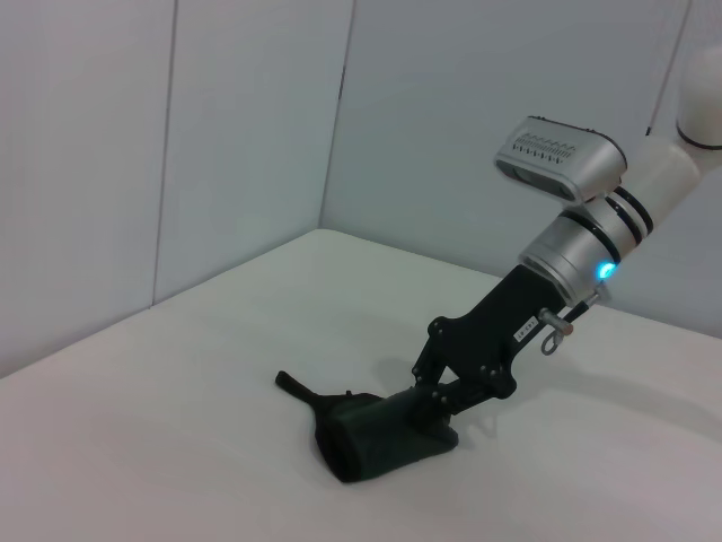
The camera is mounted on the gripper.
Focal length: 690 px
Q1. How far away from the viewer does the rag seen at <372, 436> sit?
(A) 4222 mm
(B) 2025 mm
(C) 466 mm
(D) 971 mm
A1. (C)

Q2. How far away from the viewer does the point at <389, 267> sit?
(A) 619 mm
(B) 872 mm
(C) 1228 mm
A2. (B)

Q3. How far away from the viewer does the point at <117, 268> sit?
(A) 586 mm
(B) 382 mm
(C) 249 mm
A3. (A)

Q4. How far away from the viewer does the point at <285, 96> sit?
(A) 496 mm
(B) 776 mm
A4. (B)

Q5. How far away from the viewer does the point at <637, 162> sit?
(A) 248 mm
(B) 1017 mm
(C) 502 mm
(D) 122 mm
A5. (C)

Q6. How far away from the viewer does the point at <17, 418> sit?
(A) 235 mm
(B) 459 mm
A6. (B)

